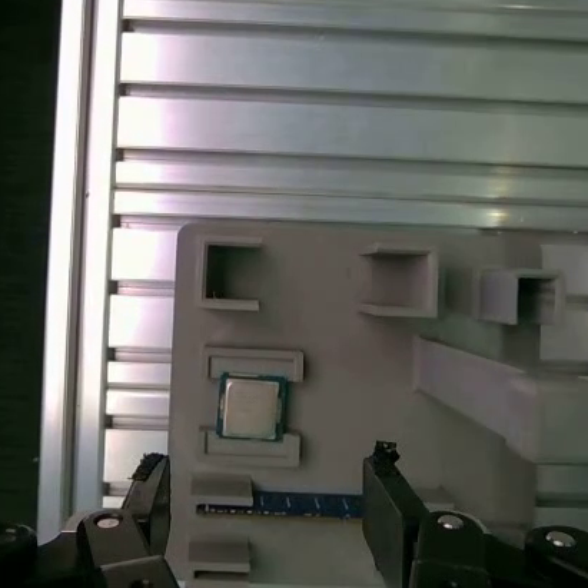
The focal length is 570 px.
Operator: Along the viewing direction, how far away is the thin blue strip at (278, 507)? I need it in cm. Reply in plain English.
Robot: The thin blue strip at (278, 507) has a depth from the camera of 31.2 cm.
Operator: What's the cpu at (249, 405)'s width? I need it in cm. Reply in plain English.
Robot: The real-world width of the cpu at (249, 405) is close to 3.9 cm.
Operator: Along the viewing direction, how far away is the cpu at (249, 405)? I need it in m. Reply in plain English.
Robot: From the lens, the cpu at (249, 405) is about 0.318 m away.
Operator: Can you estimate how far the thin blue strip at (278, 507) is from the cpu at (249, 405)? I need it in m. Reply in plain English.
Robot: Between the cpu at (249, 405) and the thin blue strip at (278, 507), the distance is 0.057 m.
